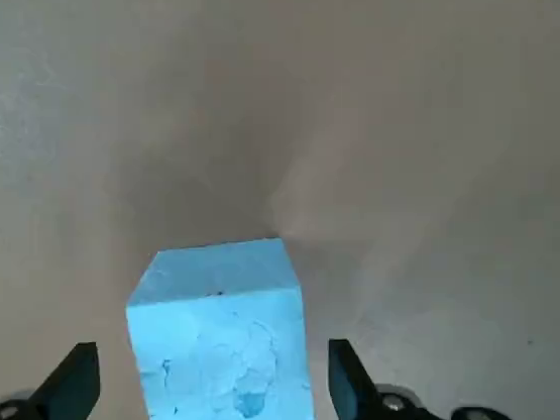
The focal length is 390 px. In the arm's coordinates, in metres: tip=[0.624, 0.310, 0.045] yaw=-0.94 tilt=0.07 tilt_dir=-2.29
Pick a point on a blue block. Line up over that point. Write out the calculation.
Blue block: at (223, 365)
Going straight down, the gripper lands at: (217, 343)
Gap right in the picture ~ 0.003 m
Gap up in the picture ~ 0.004 m
Picture right, in the arm's axes = (cos(yaw), sin(yaw)) = (cos(-0.94), sin(-0.94)) = (0.590, -0.808)
Picture up, in the arm's axes = (-sin(yaw), cos(yaw)) = (0.808, 0.590)
Move = gap right * picture right + gap up * picture up = 0.003 * (0.590, -0.808) + 0.004 * (0.808, 0.590) = (0.005, 0.000) m
Target = tip + move = (0.624, 0.310) + (0.005, 0.000) = (0.629, 0.310) m
Length of the move = sqrt(0.005**2 + 0.000**2) = 0.005 m
Lined up before the move (within 0.02 m)? 0.005 < 0.02, so yes
